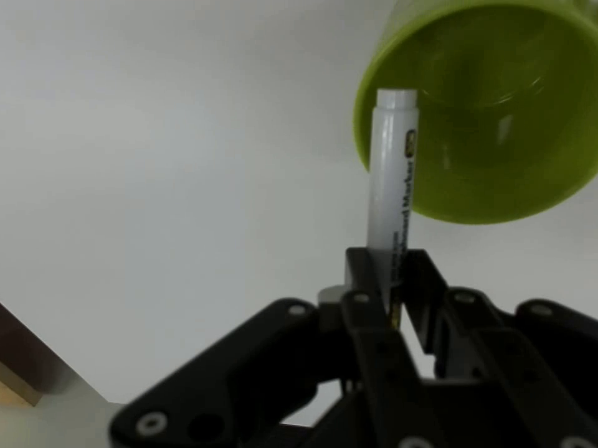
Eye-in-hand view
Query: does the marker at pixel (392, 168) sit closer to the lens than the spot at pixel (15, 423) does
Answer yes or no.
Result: Yes
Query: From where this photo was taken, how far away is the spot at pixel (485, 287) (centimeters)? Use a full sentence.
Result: The spot at pixel (485, 287) is at a depth of 33.7 centimetres.
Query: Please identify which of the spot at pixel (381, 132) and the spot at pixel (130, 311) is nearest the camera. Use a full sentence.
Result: Looking at the spot at pixel (381, 132) and the spot at pixel (130, 311), what sits nearer the lens is the spot at pixel (381, 132).
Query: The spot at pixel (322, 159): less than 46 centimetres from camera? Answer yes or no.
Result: Yes
